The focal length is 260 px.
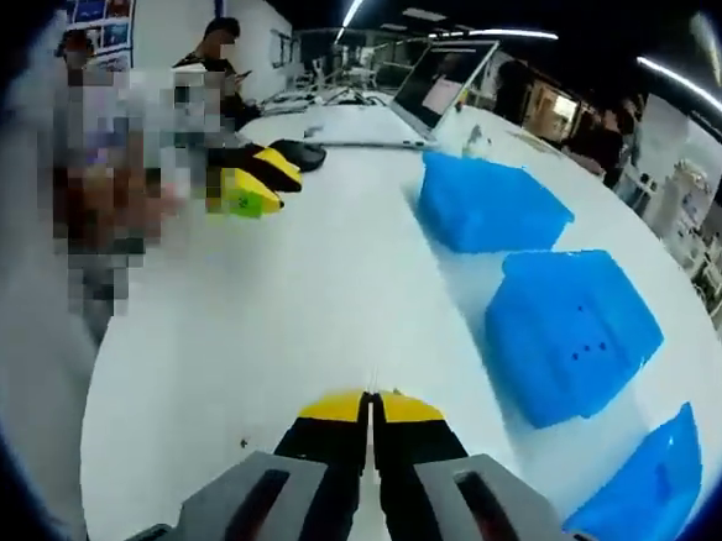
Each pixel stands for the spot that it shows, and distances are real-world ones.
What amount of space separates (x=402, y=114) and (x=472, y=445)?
0.66 metres

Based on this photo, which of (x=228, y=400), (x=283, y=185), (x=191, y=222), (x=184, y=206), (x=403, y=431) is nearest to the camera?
(x=403, y=431)

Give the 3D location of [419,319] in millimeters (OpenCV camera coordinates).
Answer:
(43, 36, 187)

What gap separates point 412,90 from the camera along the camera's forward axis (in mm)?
545

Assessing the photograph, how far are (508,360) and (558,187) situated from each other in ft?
1.66

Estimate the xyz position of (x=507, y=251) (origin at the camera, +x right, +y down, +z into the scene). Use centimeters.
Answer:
(15.9, -2.1, 25.2)

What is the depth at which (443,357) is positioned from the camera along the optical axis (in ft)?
0.54

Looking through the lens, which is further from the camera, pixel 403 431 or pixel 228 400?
pixel 228 400

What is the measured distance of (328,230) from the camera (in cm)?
25.3

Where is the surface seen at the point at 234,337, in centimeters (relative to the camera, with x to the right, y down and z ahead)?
(-9.0, 4.7, 16.4)

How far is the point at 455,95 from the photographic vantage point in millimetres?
368

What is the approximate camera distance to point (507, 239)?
9.37 inches

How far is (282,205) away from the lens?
6.47 inches

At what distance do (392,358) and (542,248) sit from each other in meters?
0.24

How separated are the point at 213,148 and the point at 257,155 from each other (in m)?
0.04

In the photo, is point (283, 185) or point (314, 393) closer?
point (314, 393)

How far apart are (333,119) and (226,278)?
0.50 metres

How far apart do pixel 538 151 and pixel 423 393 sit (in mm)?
895

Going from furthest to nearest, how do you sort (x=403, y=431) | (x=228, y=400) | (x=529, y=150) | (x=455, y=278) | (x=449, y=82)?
1. (x=529, y=150)
2. (x=449, y=82)
3. (x=455, y=278)
4. (x=228, y=400)
5. (x=403, y=431)

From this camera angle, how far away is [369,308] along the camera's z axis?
0.629 feet

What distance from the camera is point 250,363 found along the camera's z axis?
152 millimetres

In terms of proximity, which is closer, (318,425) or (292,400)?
(318,425)

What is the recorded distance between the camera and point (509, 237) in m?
0.24
